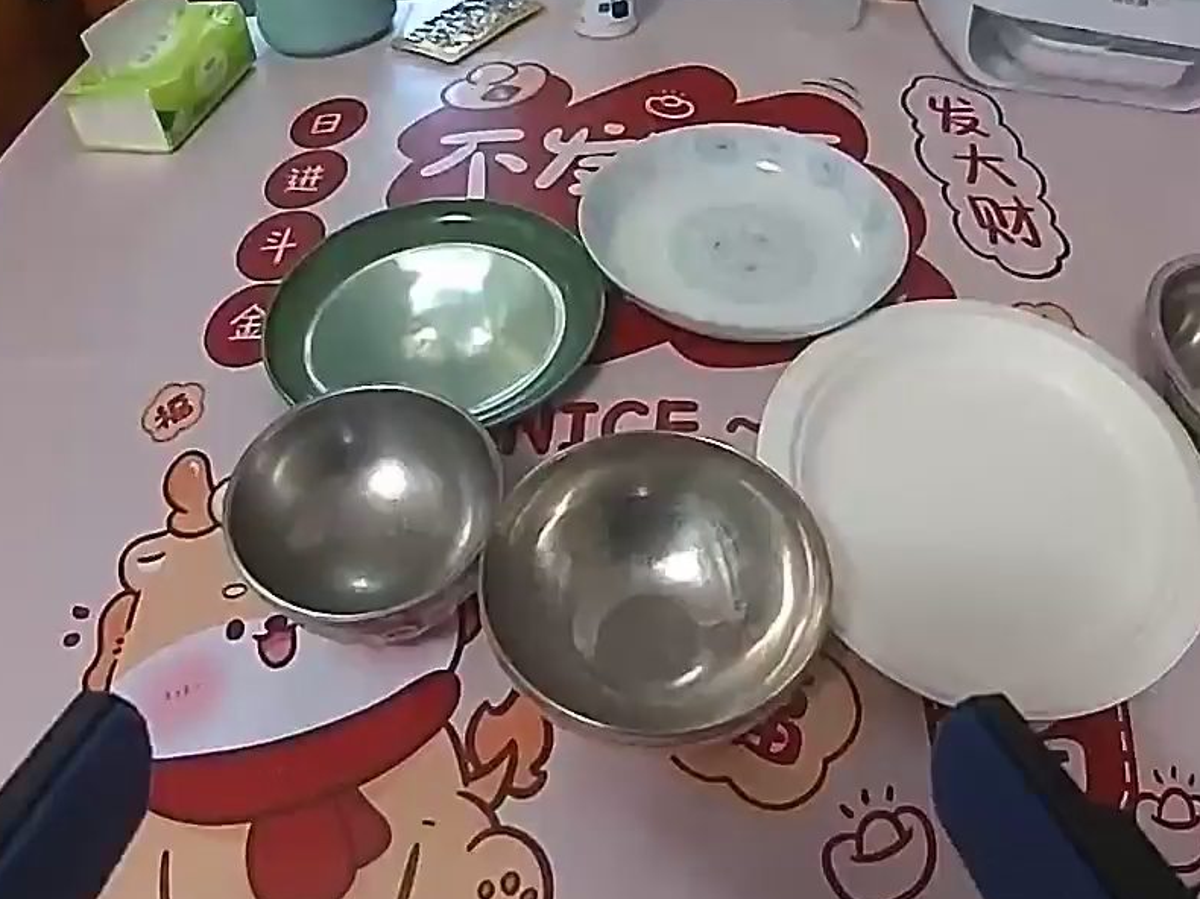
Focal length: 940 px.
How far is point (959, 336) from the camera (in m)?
0.442
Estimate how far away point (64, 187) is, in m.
0.618
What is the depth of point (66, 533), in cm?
42.2
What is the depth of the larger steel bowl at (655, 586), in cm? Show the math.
Real span ≈ 12.1 cm
Edges: (482, 573), (832, 602)
Span in the image = √((832 − 482)² + (602 − 573)²) = 351 px
Distance = focal length × real span / span in the image = 940 × 12.1 / 351 = 32.4 cm
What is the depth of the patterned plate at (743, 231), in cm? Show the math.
Real span ≈ 17.9 cm
Edges: (579, 214), (907, 251)
Span in the image = √((907 − 579)² + (251 − 214)²) = 330 px
Distance = focal length × real span / span in the image = 940 × 17.9 / 330 = 51.0 cm
